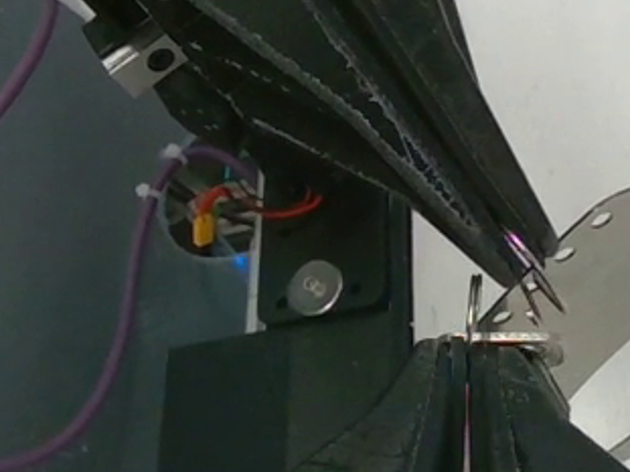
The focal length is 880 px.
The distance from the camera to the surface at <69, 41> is 25 in.
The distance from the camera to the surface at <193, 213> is 20 in.
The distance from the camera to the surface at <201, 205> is 19 in.
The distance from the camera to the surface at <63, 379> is 20 in.
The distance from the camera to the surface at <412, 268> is 17 in.
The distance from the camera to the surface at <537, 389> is 4 in.
